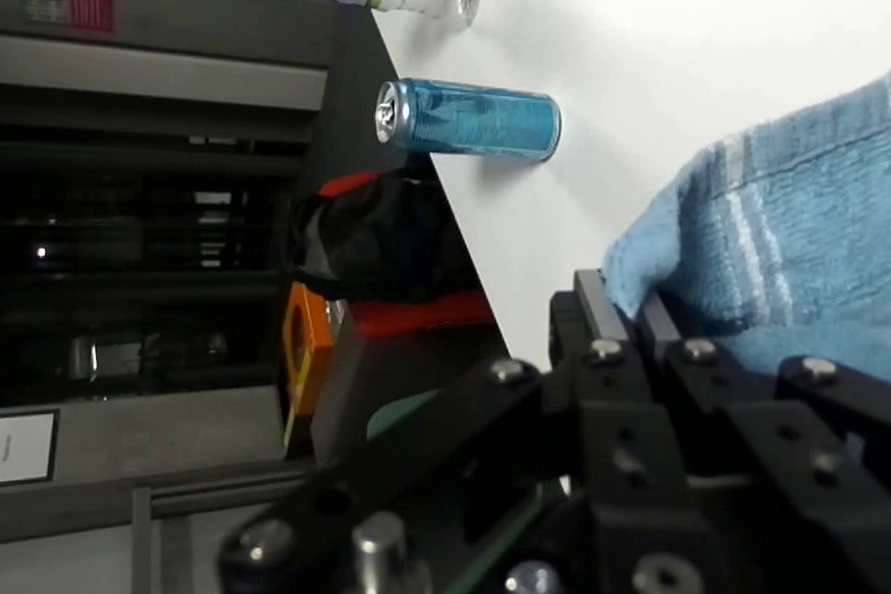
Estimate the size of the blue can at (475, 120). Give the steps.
Real size ≈ 17.2 cm
Edges: (375, 113), (560, 126)
Apparent size = √((560 - 375)² + (126 - 113)²) = 185 px
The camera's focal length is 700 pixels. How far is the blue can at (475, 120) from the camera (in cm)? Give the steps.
Depth = focal length · real size / apparent size = 700 · 17.2 / 185 = 65.1 cm
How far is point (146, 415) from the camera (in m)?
2.090
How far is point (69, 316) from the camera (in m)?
4.798
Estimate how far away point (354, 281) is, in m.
1.143
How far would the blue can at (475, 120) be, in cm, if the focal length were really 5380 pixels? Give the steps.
Depth = focal length · real size / apparent size = 5380 · 17.2 / 185 = 500.2 cm
